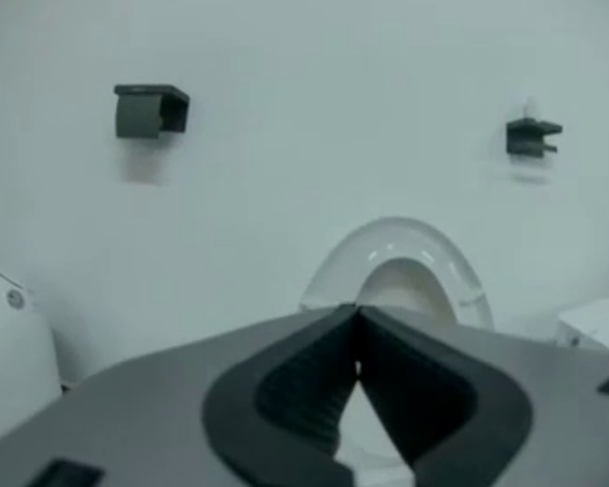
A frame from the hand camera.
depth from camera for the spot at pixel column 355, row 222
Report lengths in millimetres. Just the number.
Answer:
716
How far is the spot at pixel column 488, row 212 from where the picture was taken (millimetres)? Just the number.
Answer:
704
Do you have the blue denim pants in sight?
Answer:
Nope.
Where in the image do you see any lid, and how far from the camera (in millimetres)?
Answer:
column 396, row 265, 420 millimeters
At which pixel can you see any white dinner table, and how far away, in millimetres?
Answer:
Not in the image.
